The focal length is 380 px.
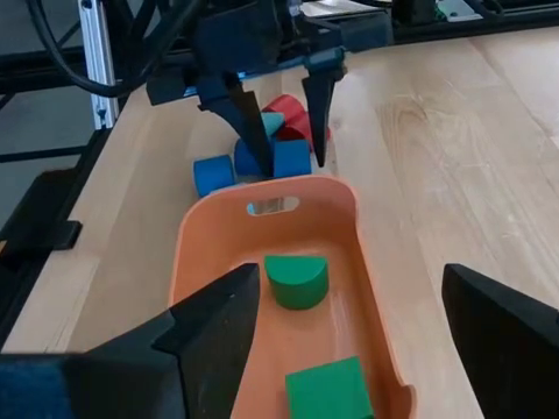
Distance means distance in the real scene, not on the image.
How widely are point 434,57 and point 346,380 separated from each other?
38.8 cm

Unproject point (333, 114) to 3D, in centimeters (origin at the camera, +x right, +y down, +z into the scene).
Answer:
(5.5, -9.5, 37.7)

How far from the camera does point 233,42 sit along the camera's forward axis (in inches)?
8.55

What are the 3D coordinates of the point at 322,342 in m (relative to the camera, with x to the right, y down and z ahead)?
(0.025, 0.077, 0.218)

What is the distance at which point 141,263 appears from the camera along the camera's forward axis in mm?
284

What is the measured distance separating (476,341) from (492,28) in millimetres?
488

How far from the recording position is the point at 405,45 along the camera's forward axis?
1.490 feet

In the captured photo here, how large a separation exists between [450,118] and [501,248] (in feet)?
0.504

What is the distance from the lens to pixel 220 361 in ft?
0.255

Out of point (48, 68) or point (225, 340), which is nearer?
point (225, 340)

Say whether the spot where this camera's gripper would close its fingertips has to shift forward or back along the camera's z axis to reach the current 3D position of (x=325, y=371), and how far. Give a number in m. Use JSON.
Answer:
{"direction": "forward", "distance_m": 0.078}

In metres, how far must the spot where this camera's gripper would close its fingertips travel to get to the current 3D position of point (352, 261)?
0.139

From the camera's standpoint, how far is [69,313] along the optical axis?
264 millimetres

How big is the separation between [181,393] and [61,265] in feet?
0.902

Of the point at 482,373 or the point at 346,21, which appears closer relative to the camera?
the point at 482,373

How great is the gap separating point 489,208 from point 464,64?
0.220m

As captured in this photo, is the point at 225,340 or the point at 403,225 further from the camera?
the point at 403,225

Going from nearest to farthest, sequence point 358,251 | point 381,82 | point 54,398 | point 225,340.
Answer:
point 54,398 < point 225,340 < point 358,251 < point 381,82

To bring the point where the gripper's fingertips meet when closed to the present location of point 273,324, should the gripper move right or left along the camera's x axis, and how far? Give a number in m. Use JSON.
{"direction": "left", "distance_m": 0.025}

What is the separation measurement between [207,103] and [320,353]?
0.189m

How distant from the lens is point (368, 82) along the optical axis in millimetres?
409

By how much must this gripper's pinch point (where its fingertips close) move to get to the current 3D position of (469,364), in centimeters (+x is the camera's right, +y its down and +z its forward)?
(2.4, 1.9, -2.1)

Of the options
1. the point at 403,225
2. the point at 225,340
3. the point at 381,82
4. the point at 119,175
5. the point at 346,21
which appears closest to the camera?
the point at 225,340

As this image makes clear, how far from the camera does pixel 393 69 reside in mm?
421

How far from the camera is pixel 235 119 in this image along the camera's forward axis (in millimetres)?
289

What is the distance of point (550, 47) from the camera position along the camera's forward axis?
404 millimetres

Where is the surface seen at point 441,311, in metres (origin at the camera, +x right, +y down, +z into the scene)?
(0.098, 0.062, 0.219)
